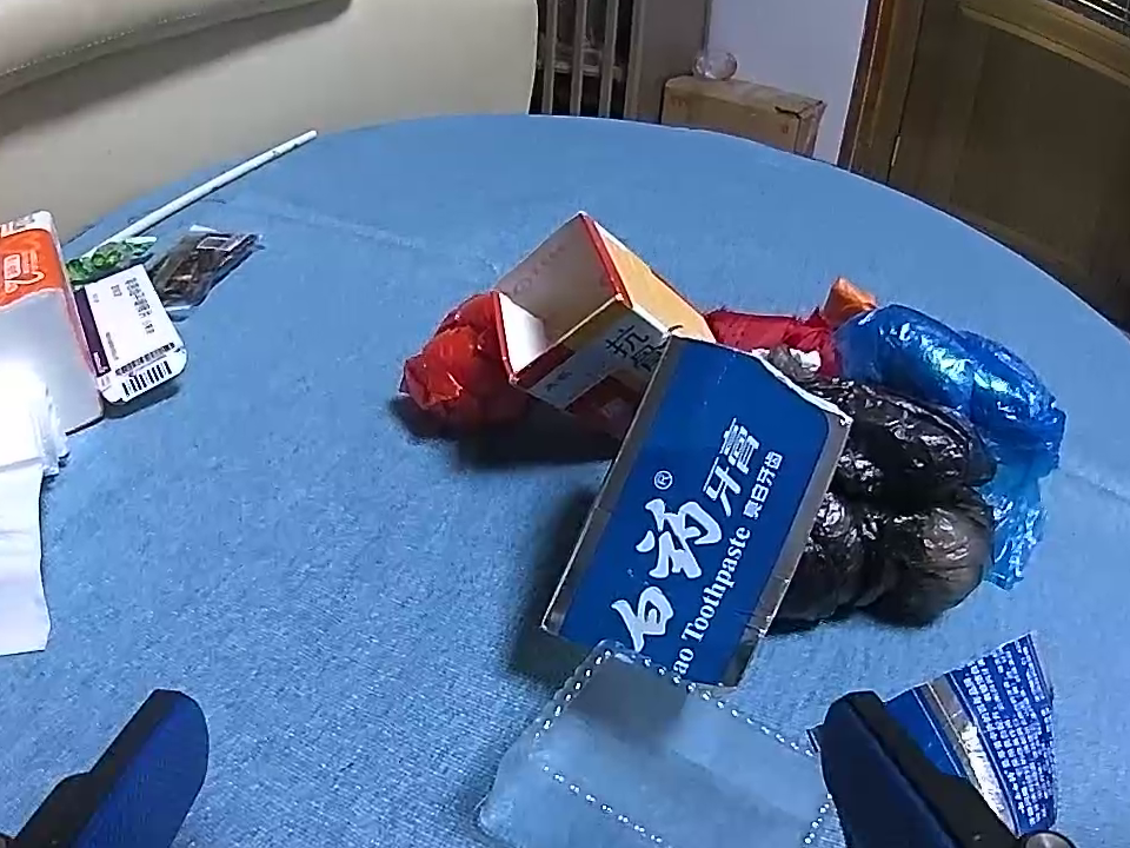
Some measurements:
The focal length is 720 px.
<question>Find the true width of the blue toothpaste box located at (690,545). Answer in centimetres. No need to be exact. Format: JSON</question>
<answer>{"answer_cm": 5}</answer>
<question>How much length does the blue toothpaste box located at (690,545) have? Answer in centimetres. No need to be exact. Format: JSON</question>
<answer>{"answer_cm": 8}</answer>
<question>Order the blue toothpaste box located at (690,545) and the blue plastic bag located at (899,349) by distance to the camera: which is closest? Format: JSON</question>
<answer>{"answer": "blue toothpaste box"}</answer>
